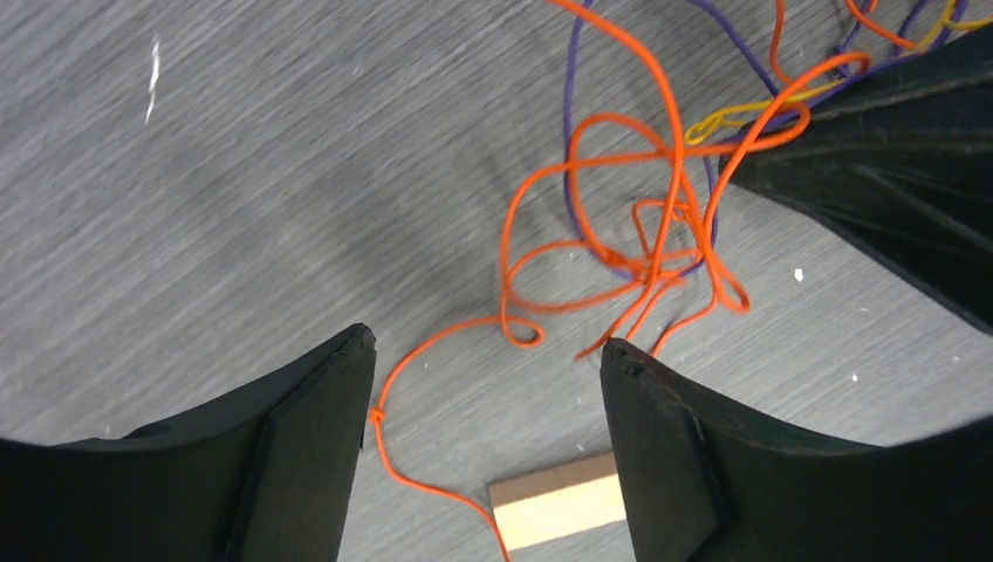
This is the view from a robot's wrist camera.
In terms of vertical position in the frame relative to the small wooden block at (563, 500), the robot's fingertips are further up.
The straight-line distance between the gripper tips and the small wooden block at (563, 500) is 0.10m.
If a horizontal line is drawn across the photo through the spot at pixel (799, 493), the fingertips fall above it.
